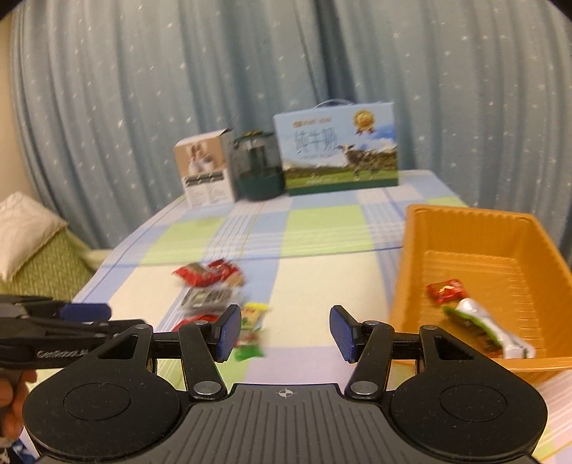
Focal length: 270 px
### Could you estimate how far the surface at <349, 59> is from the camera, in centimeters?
59.1

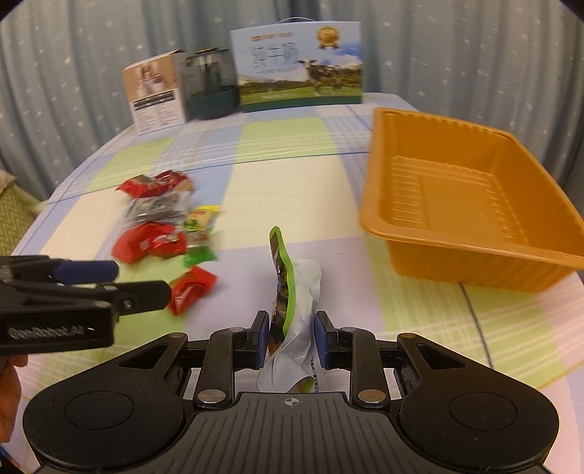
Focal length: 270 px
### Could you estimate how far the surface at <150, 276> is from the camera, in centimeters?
22.7

